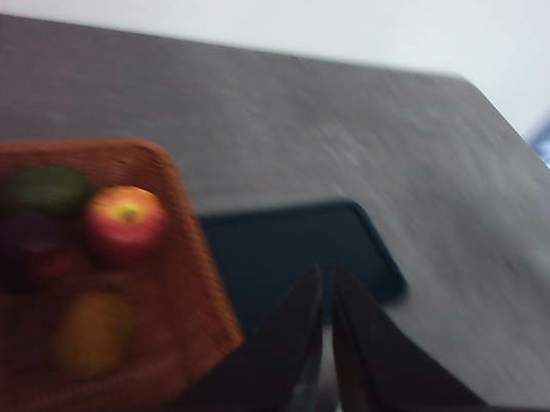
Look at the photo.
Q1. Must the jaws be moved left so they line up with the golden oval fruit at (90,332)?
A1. yes

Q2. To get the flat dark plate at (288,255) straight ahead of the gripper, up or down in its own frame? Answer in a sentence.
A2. You'd move down.

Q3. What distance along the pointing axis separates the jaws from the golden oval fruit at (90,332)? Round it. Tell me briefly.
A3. Roughly 18 cm.

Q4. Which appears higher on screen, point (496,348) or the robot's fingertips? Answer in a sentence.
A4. The robot's fingertips are higher in the picture.

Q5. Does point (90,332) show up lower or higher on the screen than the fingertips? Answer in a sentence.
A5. In the photo, point (90,332) appears lower than the fingertips.

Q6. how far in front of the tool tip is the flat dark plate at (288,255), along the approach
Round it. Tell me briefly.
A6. 38 cm.

